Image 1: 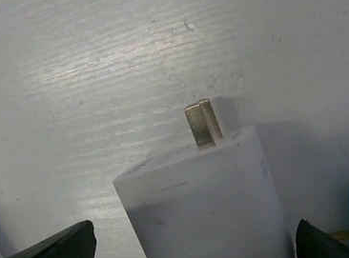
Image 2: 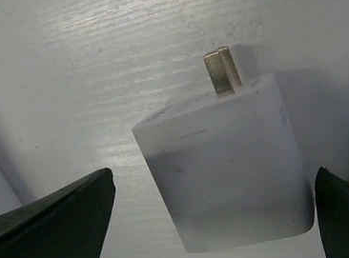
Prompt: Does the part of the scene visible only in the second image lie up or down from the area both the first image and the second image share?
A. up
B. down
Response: B

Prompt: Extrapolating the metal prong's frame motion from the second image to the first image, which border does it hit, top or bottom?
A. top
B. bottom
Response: B

